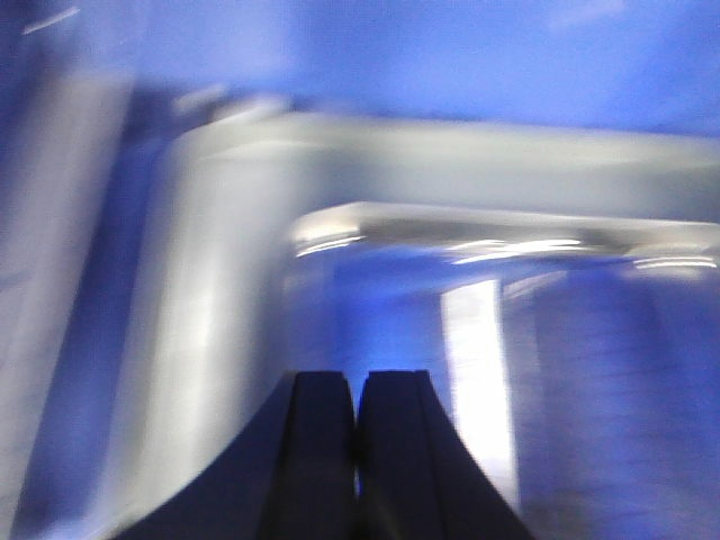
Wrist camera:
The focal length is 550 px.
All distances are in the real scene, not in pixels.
Can you measure the point at <511, 178> to the point at <687, 153>? Round it.
Answer:
~11 cm
From where the camera is, is the point at <230, 438> the more distant one compared to the point at <511, 178>? Answer yes or no.
Answer:
No
Compute the norm of the vector from the point at <278, 464> to the point at <145, 461>. Round it.
Answer:
~18 cm
What is the depth value of the point at <145, 461>? Round it.
Answer:
~24 cm
How far is the point at <687, 153> from me, looking through this camera? Round it.
Answer:
~34 cm
Who's farther from the camera here, the point at <278, 464> or the point at <205, 419>?
Answer:
The point at <205, 419>
